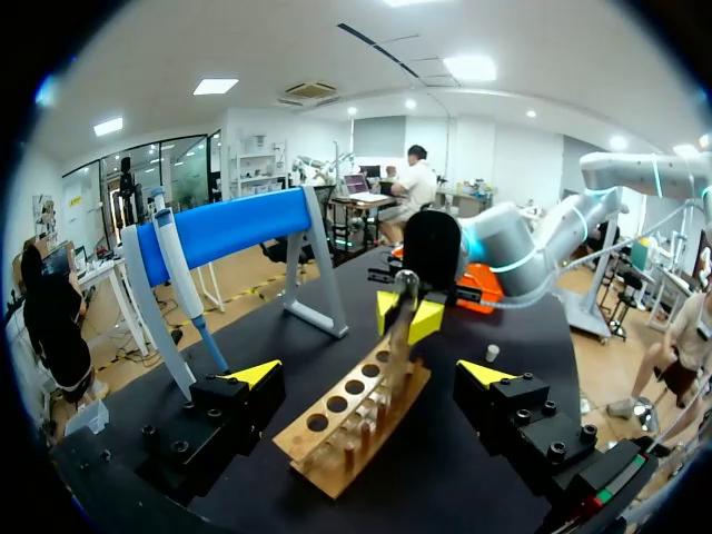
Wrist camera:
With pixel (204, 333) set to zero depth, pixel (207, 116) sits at 2.92 meters.
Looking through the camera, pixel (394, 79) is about 2.68 meters away.
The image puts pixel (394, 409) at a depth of 0.27 meters.
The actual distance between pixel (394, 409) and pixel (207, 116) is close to 5.62 meters.
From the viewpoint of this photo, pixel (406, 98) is 3.40 meters away.
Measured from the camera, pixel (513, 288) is 0.37 meters away.
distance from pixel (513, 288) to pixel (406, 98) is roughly 4.54 meters
